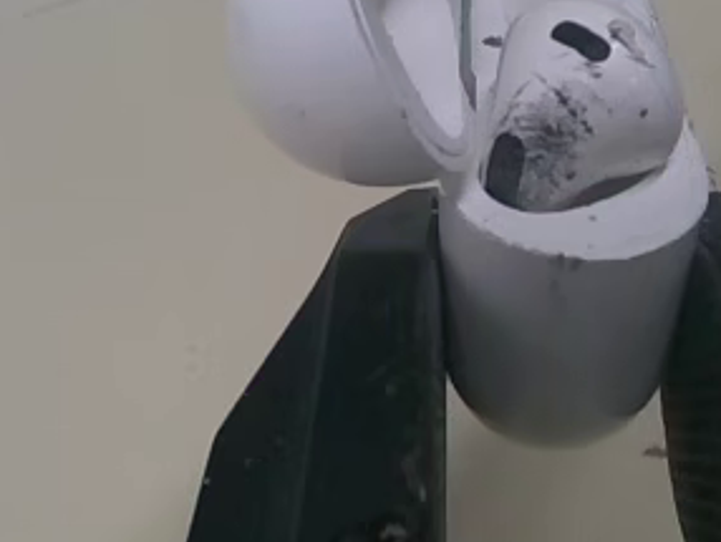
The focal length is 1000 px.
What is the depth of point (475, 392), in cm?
8.0
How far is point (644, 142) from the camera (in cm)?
7.1
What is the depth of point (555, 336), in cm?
7.3
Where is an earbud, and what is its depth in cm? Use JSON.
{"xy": [586, 114], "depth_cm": 6.9}
